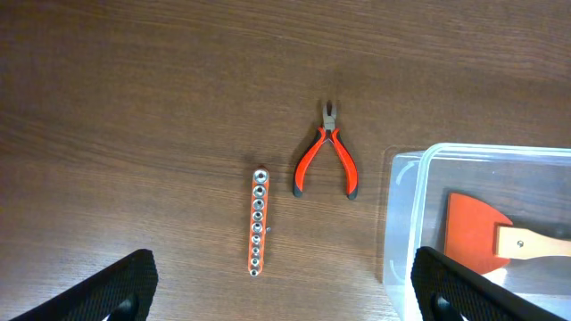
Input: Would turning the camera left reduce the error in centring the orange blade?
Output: no
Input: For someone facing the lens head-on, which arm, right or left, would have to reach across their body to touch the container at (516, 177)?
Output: right
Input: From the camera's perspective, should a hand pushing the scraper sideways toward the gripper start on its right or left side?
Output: right
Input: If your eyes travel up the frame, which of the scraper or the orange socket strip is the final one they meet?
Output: the orange socket strip
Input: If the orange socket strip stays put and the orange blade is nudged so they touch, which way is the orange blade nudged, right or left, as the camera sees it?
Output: left
